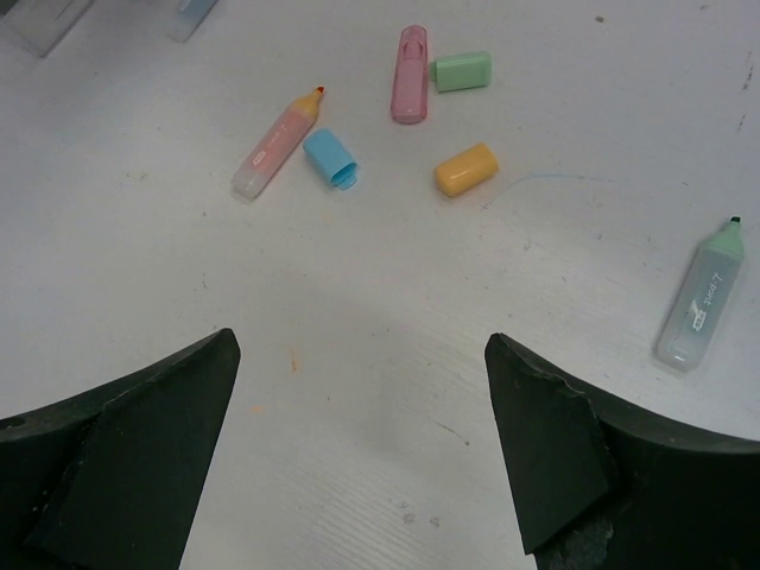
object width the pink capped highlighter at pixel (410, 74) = 1.0 in
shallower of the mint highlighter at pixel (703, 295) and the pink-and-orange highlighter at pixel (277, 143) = the mint highlighter
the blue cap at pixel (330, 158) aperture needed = 1.1 in
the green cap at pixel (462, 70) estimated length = 1.7 in
